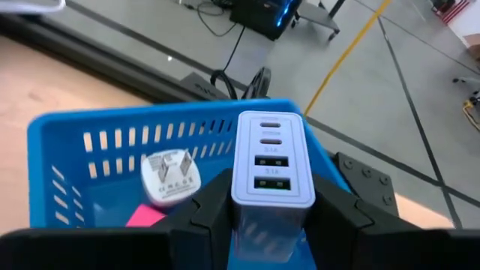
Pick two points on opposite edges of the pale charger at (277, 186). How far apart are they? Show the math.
Real size ≈ 2.8 cm
Endpoints: (232, 185), (313, 188)
Apparent size = √((313 − 232)² + (188 − 185)²) = 81 px
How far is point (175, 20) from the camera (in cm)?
173.4
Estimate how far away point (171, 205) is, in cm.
12.8
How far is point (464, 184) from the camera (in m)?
2.06
